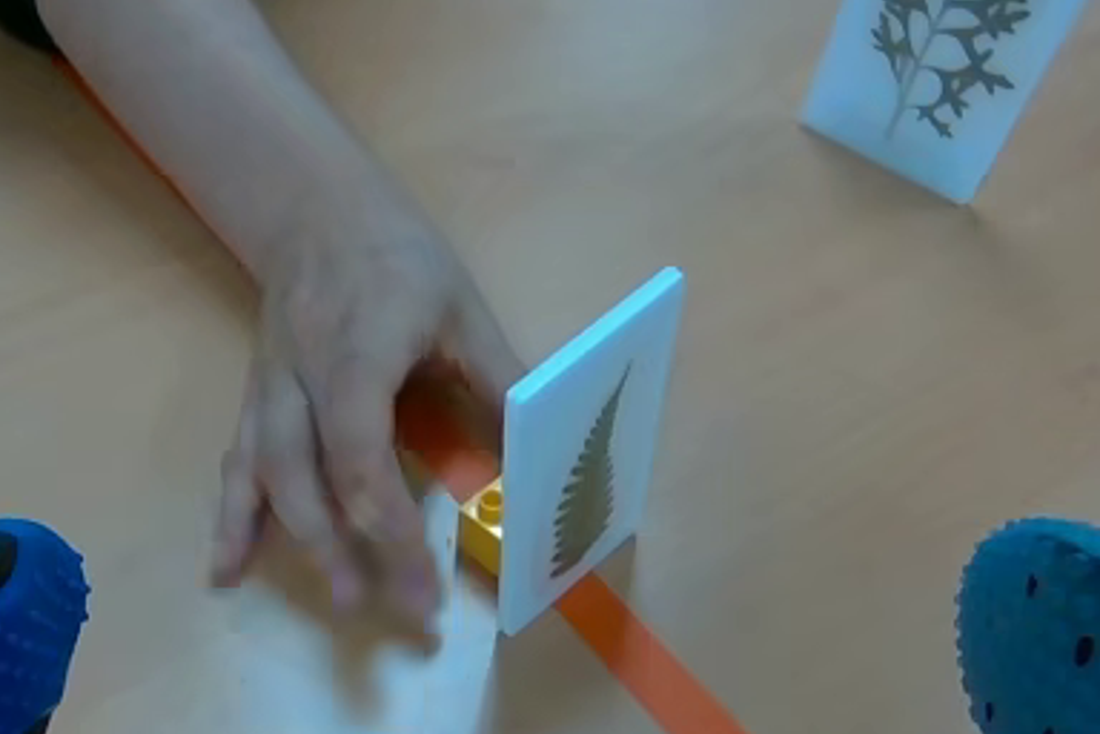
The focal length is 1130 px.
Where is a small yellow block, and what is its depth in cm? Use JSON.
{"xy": [476, 531], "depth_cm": 35.5}
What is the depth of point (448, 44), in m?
0.546
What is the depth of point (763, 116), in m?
0.526
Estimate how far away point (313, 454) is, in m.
0.353
